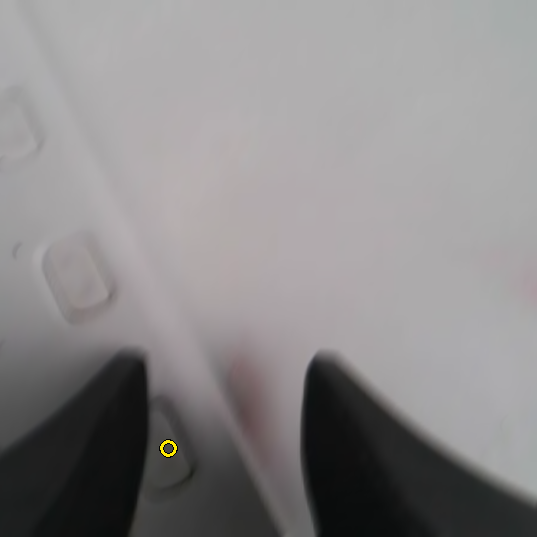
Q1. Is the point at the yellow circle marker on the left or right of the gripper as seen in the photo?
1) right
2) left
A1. 2

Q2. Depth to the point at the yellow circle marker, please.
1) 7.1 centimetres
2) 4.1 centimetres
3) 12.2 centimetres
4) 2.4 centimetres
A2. 3

